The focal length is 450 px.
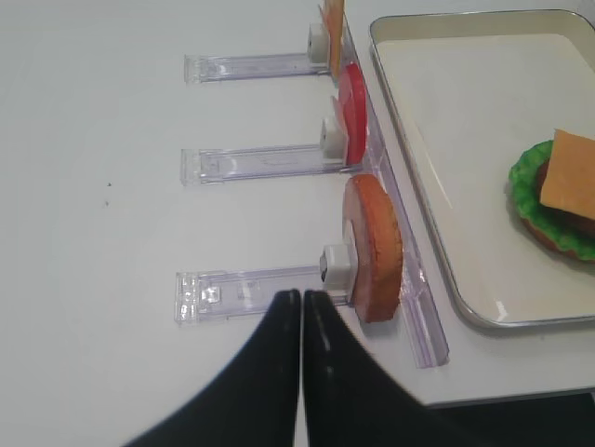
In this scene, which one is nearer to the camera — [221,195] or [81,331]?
[81,331]

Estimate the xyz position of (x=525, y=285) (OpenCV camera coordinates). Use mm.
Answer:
(172, 62, 347)

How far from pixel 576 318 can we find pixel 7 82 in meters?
0.554

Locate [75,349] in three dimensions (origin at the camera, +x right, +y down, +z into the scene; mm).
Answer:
(-151, 99, 311)

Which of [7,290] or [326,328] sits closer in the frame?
[326,328]

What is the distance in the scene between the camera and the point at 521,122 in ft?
1.466

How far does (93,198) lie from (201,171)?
0.092 meters

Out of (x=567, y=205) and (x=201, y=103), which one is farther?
(x=201, y=103)

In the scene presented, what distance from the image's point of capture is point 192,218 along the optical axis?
0.376m

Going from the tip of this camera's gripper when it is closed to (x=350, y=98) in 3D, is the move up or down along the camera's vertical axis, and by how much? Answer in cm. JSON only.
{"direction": "up", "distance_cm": 11.2}

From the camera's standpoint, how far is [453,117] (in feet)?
1.481

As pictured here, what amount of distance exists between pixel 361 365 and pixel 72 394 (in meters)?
0.281

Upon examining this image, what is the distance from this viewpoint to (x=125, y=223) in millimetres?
372

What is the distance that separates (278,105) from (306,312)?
377mm

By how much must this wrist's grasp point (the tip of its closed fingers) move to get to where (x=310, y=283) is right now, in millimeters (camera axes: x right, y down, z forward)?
(8, 33, 222)

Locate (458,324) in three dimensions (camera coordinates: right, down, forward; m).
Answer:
(0.115, 0.087, 0.328)

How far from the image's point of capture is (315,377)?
0.083 metres

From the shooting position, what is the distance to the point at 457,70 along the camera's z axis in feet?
1.618

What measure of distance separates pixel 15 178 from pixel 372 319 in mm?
326

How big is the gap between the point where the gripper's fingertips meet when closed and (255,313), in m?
0.216

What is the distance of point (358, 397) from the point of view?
7.0cm

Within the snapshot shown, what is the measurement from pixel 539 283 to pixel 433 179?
11.8 centimetres

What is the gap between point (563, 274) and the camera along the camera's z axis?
353mm

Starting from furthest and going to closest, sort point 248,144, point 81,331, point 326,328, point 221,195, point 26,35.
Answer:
point 26,35
point 248,144
point 221,195
point 81,331
point 326,328

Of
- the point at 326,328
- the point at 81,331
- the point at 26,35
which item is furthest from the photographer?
the point at 26,35

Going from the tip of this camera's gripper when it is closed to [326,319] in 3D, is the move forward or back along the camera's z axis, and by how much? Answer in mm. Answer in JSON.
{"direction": "back", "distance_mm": 23}

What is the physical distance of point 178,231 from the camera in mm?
369
